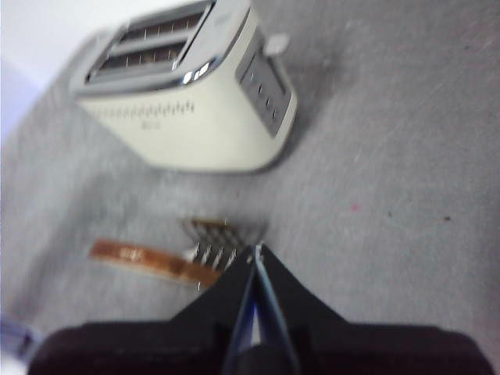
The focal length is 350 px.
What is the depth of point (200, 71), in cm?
33.8
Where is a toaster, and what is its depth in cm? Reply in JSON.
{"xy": [190, 83], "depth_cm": 34.3}
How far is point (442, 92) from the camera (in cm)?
42.4
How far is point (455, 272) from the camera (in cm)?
31.8
